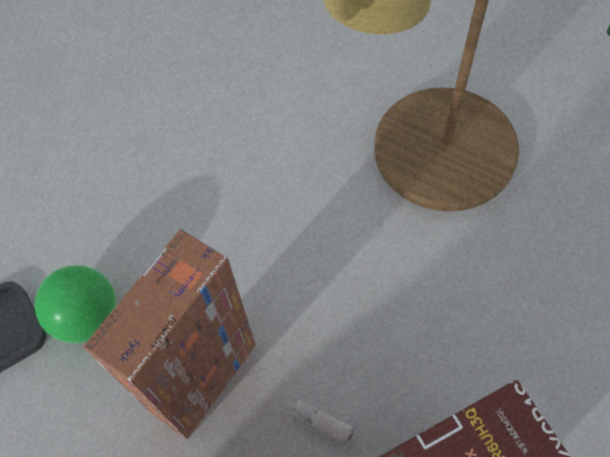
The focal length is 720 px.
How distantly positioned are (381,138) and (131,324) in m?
0.346

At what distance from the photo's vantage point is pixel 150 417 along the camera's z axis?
59.4 centimetres

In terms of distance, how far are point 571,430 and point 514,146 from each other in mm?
265

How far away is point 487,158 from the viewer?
0.681m

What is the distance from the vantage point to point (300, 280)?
2.120 ft

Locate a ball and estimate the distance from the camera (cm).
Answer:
(74, 302), 57.6 cm

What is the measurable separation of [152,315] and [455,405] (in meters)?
0.280

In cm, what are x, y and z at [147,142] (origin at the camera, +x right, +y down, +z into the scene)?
(-15.8, -8.6, 72.1)

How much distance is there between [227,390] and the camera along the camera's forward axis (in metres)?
0.602

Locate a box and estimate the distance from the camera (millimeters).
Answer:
[176, 333], 448 millimeters

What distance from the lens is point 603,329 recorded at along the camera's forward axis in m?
0.615

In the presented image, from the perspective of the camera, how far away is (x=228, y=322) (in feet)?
1.719

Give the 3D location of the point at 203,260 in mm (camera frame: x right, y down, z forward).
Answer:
(-65, 21, 458)

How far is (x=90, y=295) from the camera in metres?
0.583

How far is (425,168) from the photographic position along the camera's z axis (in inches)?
26.72
